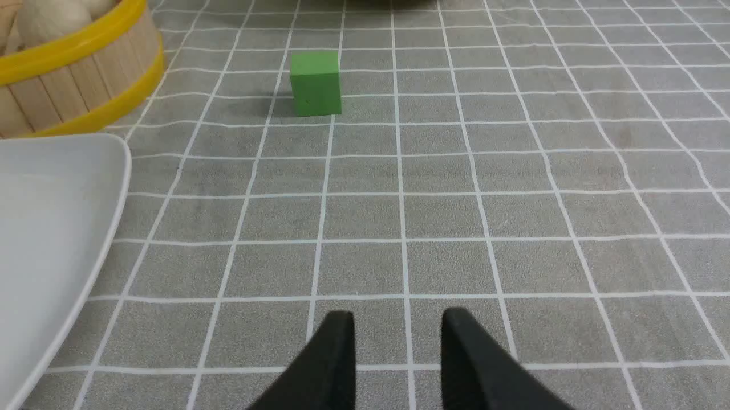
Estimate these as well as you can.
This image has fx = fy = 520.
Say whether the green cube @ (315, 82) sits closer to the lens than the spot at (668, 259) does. No.
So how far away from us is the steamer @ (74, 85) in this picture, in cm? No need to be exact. 34 centimetres.
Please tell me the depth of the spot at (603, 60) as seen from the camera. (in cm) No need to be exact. 43 centimetres.
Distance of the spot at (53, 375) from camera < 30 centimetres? Yes.
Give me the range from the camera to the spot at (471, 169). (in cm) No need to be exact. 33 centimetres.
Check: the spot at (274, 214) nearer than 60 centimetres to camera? Yes.
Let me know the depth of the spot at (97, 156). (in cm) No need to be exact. 31 centimetres.
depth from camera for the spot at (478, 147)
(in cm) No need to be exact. 35 centimetres.
